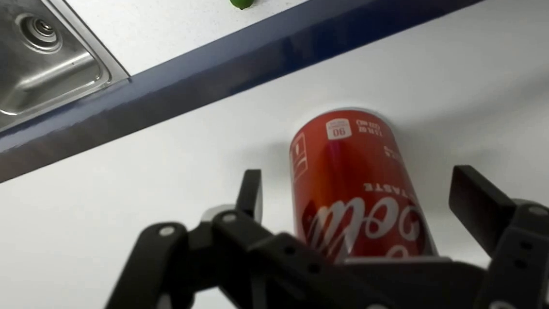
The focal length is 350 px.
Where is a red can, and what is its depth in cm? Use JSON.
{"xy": [358, 214], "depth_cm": 13.4}
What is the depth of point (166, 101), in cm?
19.1
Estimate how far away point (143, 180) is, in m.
0.21
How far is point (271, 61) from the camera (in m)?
0.18
